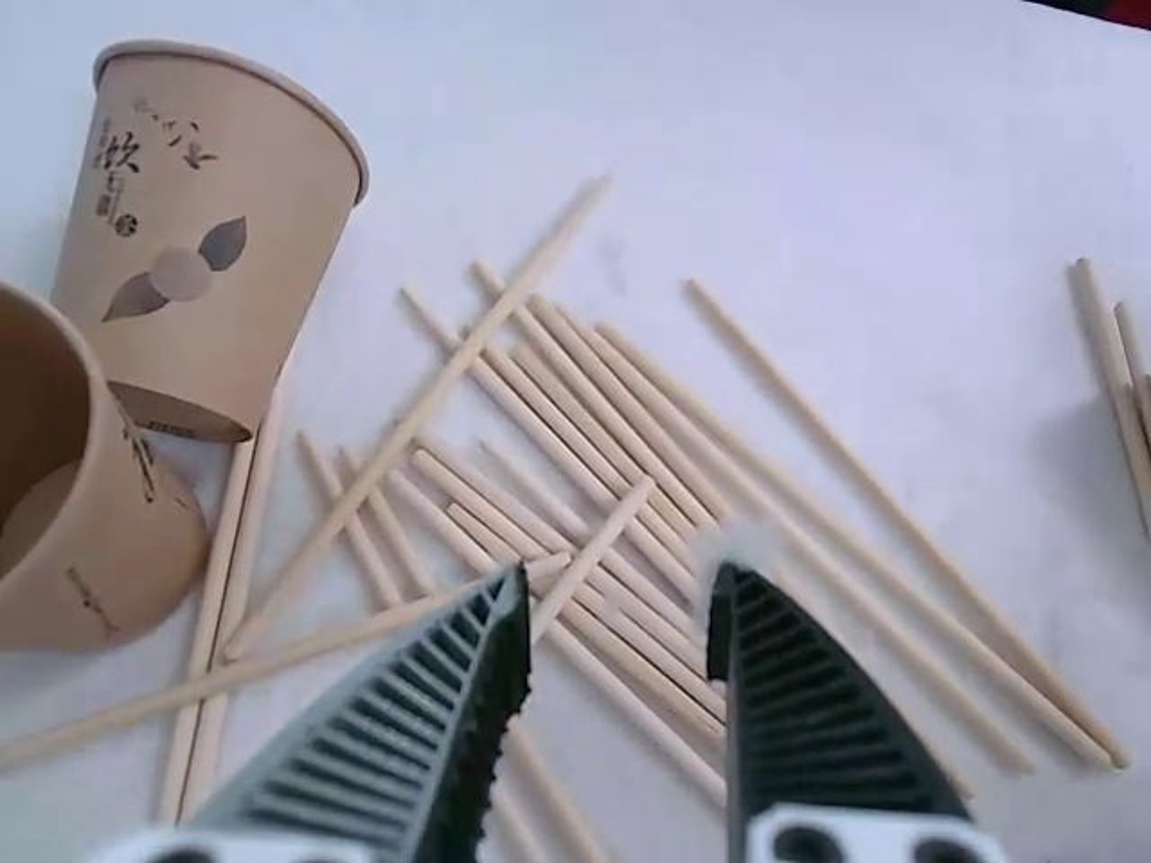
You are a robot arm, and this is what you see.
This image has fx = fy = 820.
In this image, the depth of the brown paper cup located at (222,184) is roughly 166 mm.
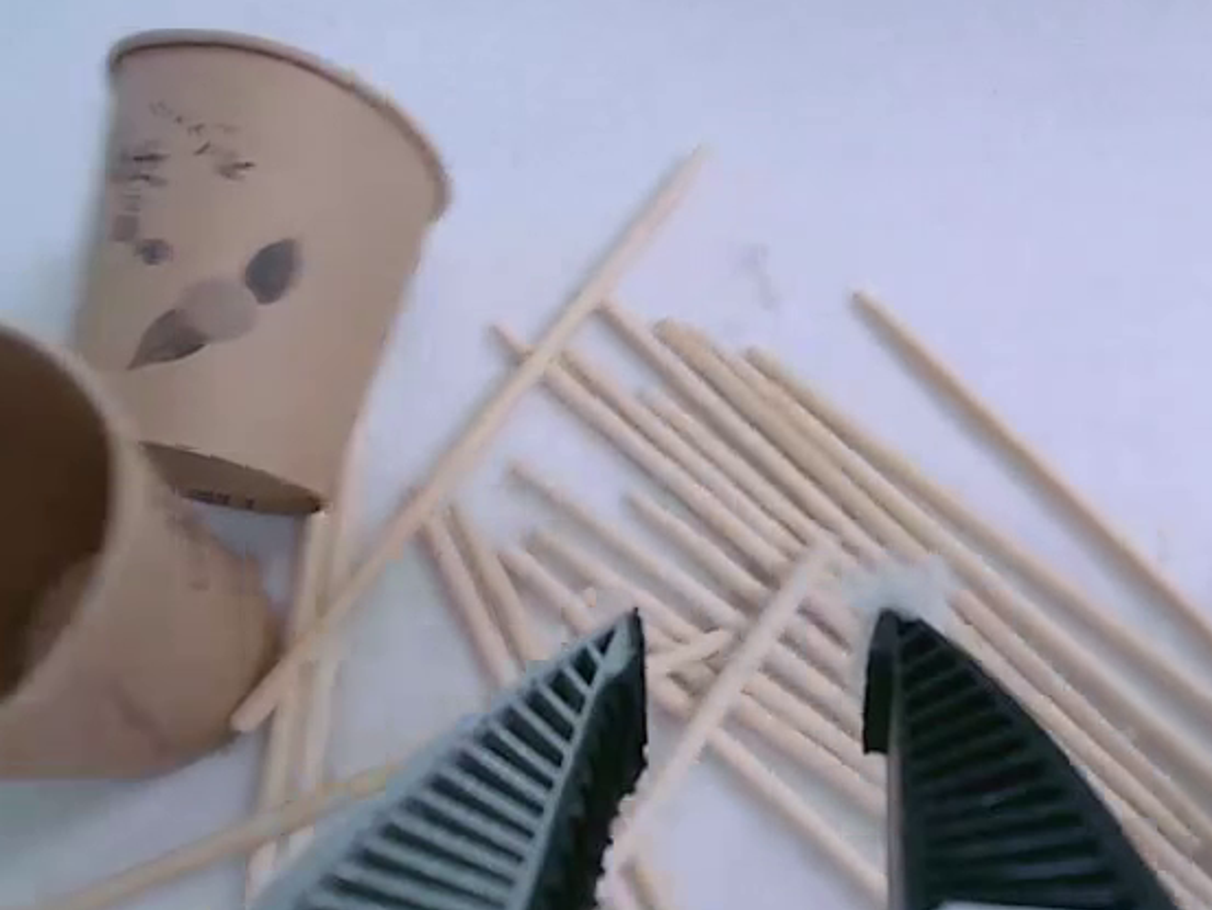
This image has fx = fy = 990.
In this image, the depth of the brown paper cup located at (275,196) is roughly 164 mm.
